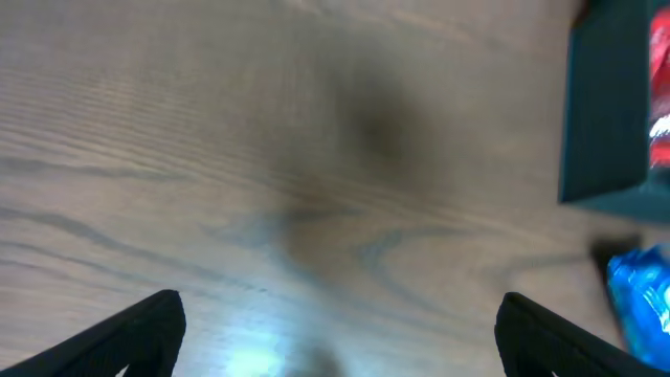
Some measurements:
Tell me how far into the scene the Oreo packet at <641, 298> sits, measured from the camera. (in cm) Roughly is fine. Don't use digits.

twenty-five centimetres

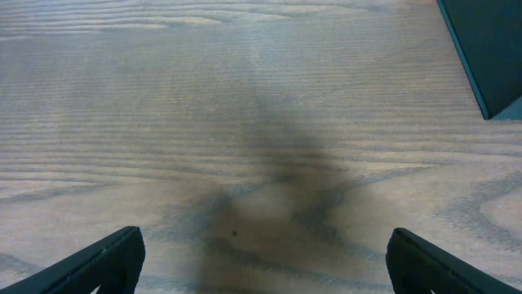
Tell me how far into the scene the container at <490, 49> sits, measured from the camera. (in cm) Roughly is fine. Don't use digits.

twenty-one centimetres

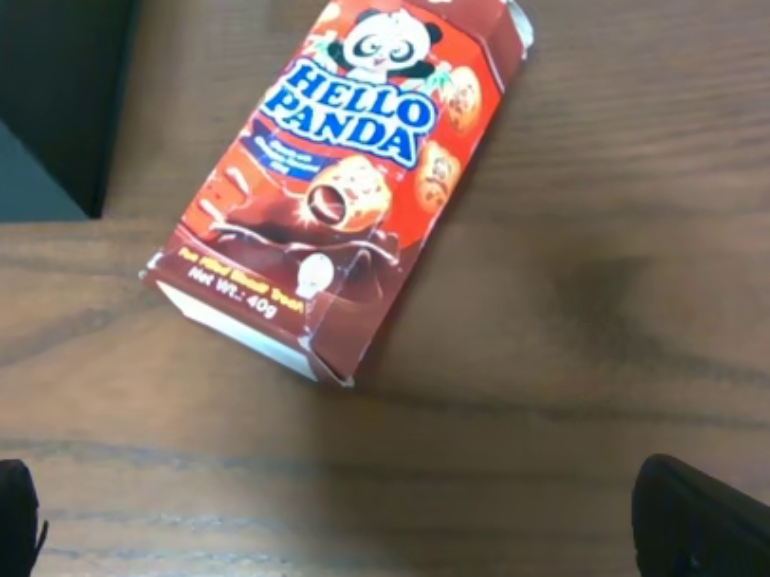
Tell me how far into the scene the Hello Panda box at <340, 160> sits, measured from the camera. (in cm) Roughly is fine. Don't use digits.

nineteen centimetres

